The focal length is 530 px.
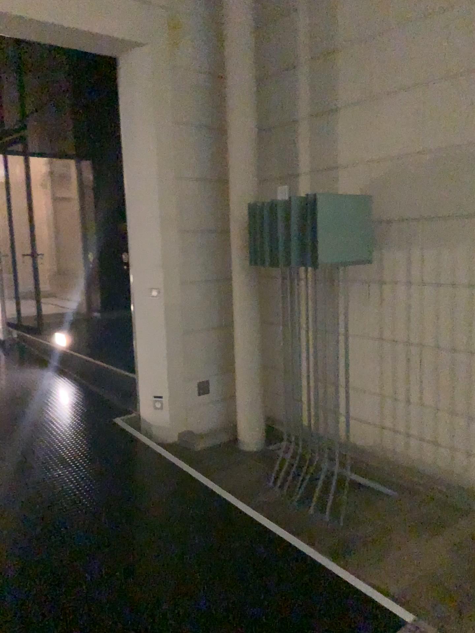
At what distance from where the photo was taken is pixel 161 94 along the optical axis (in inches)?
154

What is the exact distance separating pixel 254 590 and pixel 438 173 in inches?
97.9

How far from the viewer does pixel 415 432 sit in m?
3.49

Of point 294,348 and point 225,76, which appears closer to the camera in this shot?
point 294,348

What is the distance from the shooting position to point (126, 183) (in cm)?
390

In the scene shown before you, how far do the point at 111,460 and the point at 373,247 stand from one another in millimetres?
2254

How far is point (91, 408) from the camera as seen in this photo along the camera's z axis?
4.45m

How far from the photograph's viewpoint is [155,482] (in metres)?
3.21

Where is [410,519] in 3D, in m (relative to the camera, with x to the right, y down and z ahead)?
(0.96, 1.16, 2.90)

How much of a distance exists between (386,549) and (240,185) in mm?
2523

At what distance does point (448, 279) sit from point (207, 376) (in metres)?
2.07

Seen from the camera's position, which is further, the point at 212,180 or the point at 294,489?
the point at 212,180

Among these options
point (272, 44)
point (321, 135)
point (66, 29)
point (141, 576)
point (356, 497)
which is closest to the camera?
point (141, 576)

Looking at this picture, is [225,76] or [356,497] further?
[225,76]

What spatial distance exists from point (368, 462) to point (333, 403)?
563mm

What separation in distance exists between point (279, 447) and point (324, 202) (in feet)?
5.70

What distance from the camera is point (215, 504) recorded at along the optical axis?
2.99m

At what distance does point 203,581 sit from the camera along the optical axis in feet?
7.69

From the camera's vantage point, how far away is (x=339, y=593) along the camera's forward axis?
2.25 meters

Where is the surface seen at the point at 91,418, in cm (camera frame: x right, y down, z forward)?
(-117, 87, 424)

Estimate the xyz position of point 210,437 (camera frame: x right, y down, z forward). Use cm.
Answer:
(-21, 105, 430)

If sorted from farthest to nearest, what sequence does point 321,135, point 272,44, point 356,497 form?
1. point 272,44
2. point 321,135
3. point 356,497

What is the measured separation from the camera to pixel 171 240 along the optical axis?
4.05m
